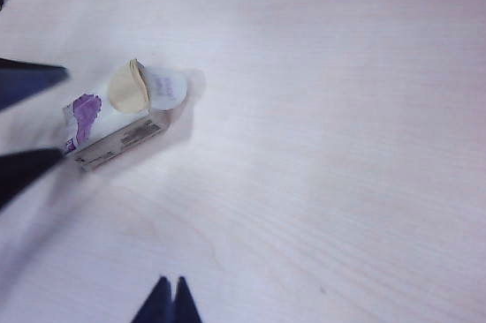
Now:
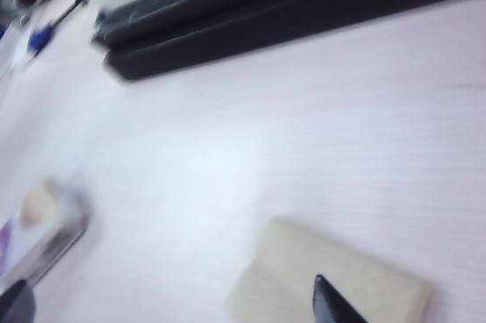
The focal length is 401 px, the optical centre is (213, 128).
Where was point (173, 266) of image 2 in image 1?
[228, 136]
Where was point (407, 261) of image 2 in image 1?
[444, 142]
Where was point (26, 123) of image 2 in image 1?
[52, 1]
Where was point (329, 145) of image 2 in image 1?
[387, 51]
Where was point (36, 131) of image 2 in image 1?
[67, 11]
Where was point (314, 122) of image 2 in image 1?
[374, 31]
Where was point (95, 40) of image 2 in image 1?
out of view
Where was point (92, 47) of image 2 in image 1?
out of view
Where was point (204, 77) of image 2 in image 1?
out of view
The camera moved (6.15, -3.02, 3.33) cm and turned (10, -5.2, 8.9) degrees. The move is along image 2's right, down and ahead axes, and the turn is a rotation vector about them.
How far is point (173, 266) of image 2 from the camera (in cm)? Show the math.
Same point in image 1: (228, 136)
Lens distortion: small
With the camera's turn undone = (228, 136) rotated by (-10, 5.2, -8.9) degrees = (272, 202)
Disparity in x = 272 - 173 = 99 px
Pixels from centre = 272 - 213 = 59 px
Depth = (focal length · move right - pixels from centre · move ahead) / disparity = (401 · 6.15 - 59 · 3.33) / 99 = (2466.15 - 196.47) / 99 = 2269.68 / 99 = 22.9 cm
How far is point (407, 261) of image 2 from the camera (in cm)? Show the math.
Same point in image 1: (444, 142)
Lens distortion: small
With the camera's turn undone = (444, 142) rotated by (-10, 5.2, -8.9) degrees = (504, 174)
Disparity in x = 504 - 407 = 97 px
Pixels from centre = 504 - 213 = 291 px
Depth = (focal length · move right - pixels from centre · move ahead) / disparity = (401 · 6.15 - 291 · 3.33) / 97 = (2466.15 - 969.03) / 97 = 1497.12 / 97 = 15.4 cm
